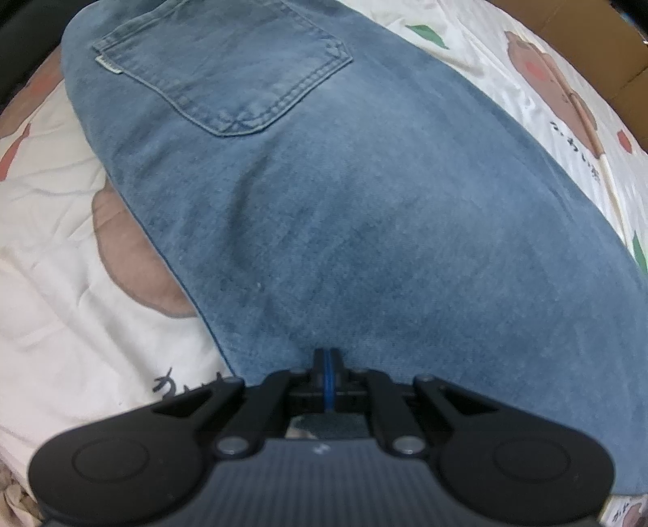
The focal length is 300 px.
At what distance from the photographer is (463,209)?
0.531 ft

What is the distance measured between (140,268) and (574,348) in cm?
30.2

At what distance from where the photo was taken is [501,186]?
0.174 metres

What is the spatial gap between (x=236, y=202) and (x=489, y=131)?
0.193 metres

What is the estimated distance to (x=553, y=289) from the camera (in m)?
0.171

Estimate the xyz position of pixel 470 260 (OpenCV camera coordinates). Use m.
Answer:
(0.085, -0.015, 0.159)

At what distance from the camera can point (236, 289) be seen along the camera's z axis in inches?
5.54

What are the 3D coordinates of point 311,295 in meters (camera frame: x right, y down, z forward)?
(-0.005, 0.004, 0.146)

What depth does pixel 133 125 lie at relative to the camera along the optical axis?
0.138 meters

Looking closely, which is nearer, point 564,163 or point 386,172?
point 386,172

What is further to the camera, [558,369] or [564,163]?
[564,163]

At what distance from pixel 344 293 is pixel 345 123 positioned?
3.97 inches

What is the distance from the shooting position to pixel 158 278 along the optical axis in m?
0.142

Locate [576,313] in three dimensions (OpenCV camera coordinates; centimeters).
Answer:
(19.9, 2.1, 17.4)

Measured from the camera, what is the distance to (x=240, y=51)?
16.1 centimetres

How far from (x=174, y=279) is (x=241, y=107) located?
107mm

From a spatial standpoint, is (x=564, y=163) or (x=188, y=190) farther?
(x=564, y=163)

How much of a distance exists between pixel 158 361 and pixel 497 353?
0.636ft

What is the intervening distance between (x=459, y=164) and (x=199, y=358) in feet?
0.627

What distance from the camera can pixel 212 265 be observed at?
13.9 centimetres

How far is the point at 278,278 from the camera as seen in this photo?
0.477ft
